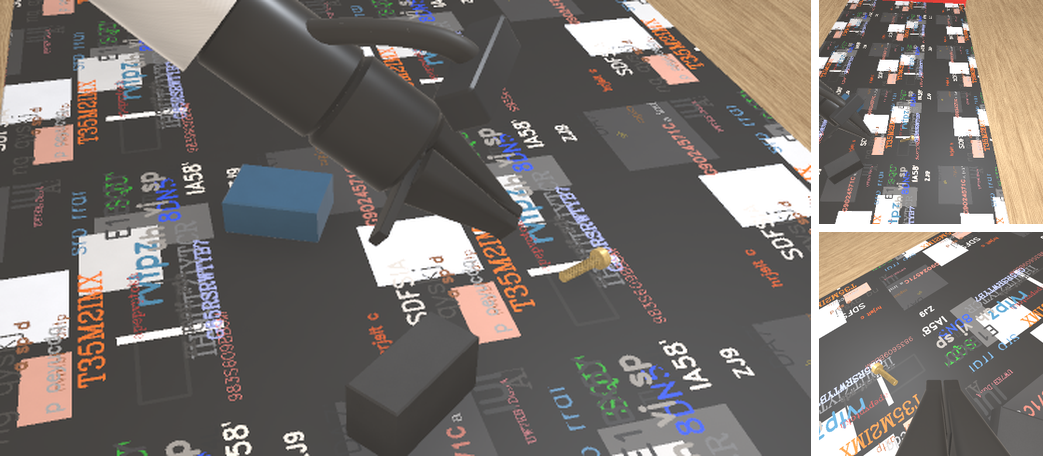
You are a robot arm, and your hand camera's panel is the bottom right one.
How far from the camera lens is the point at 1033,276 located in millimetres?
239

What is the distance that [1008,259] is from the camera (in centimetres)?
26.8

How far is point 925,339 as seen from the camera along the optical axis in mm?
217

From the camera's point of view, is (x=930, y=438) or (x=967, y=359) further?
(x=967, y=359)

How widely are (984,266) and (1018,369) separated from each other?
0.201 m

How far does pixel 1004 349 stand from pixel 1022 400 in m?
0.063

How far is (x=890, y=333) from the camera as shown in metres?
0.235

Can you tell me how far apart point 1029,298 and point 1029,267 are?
0.073m

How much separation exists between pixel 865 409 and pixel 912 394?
0.062 m

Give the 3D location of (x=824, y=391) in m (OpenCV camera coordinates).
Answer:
(-0.152, 0.068, 0.206)

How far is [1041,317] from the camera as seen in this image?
201 millimetres

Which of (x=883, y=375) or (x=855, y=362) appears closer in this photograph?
(x=883, y=375)

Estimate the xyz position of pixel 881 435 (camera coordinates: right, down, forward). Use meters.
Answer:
(-0.057, 0.105, 0.167)

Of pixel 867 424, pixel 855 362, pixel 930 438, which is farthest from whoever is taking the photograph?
pixel 855 362

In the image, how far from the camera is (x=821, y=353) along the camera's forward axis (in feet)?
0.786

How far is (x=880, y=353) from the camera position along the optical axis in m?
0.220

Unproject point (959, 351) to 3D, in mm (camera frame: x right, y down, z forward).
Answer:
(39, 10, 199)

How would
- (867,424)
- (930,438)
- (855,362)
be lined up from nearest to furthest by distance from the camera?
(930,438), (867,424), (855,362)

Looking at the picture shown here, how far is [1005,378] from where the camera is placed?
0.173 meters

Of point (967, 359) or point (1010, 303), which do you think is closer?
point (967, 359)

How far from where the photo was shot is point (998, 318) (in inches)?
8.38

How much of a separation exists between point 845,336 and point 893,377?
0.122 metres

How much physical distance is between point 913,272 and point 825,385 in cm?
25.5
